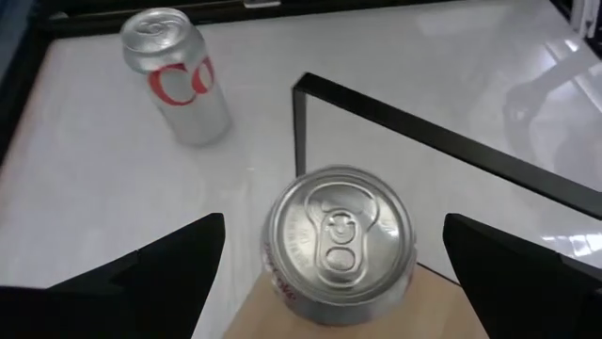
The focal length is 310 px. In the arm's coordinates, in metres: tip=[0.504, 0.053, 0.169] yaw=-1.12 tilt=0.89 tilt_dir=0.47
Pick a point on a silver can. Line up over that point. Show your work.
Silver can: pixel (340, 244)
Going straight down, the gripper lands at: (331, 231)
Offset right in the picture ≈ 0.003 m
Offset up in the picture ≈ -0.005 m
Picture right, in the arm's axes = (cos(yaw), sin(yaw)) = (cos(-1.12), sin(-1.12)) = (0.436, -0.900)
Picture up, in the arm's axes = (-sin(yaw), cos(yaw)) = (0.900, 0.436)
Move = offset right × picture right + offset up × picture up = 0.003 × (0.436, -0.900) + (-0.005) × (0.900, 0.436) = (-0.003, -0.005) m
Goal = tip + move = (0.504, 0.053) + (-0.003, -0.005) = (0.501, 0.048) m
Distance to move = √((-0.003)² + (-0.005)²) = 0.006 m
Lined up to begin with (within 0.02 m)? 0.006 < 0.02, so yes
